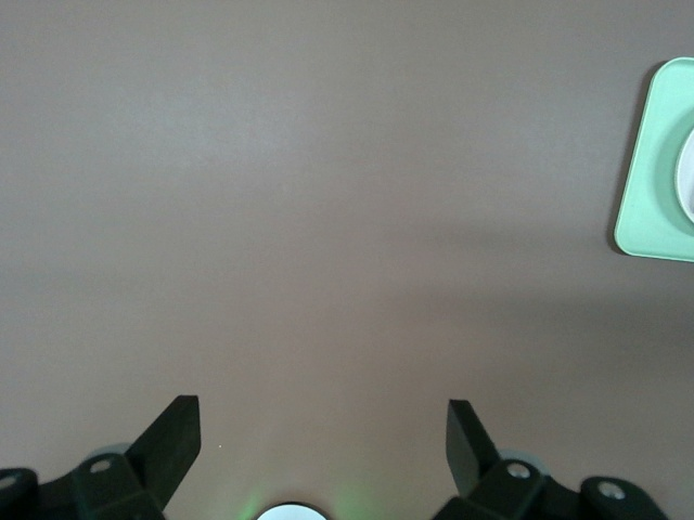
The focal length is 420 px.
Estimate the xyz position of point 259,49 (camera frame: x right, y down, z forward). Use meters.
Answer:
(-0.122, -0.290, 0.562)

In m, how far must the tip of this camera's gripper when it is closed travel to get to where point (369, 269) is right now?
0.456

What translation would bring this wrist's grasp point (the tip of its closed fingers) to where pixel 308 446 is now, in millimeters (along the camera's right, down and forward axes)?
(-57, 229, 505)

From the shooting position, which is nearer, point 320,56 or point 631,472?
point 320,56

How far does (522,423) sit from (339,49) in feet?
2.017

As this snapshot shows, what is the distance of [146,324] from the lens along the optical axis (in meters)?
0.637

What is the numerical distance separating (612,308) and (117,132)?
760 mm

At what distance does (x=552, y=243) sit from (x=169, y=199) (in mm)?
555

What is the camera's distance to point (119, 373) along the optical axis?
0.652m

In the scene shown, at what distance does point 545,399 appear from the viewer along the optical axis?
64.7cm

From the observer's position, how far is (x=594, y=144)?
57.9cm

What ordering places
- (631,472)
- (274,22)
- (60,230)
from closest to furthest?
(274,22), (60,230), (631,472)

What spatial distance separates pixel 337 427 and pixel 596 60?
64.6cm

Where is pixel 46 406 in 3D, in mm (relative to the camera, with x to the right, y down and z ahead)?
(-486, 227, 664)

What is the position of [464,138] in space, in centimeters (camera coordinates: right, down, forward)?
(15.8, -17.5, 58.0)

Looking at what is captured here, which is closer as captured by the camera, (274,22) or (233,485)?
(274,22)

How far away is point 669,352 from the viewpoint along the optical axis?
632 millimetres

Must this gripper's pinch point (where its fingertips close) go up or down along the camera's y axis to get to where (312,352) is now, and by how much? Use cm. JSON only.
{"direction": "down", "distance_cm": 7.2}

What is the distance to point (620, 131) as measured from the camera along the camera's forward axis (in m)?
0.576

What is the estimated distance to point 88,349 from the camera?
645 millimetres

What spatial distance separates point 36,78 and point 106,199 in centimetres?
18.3

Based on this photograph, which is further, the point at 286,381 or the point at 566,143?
the point at 286,381

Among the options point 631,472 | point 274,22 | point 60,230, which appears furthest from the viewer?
point 631,472

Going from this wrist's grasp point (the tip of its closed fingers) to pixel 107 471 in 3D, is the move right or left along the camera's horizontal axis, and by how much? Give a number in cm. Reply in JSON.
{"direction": "left", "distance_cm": 5.0}

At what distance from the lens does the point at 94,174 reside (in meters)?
0.596

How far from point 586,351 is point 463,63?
45.8 centimetres

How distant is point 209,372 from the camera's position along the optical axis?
64.9cm
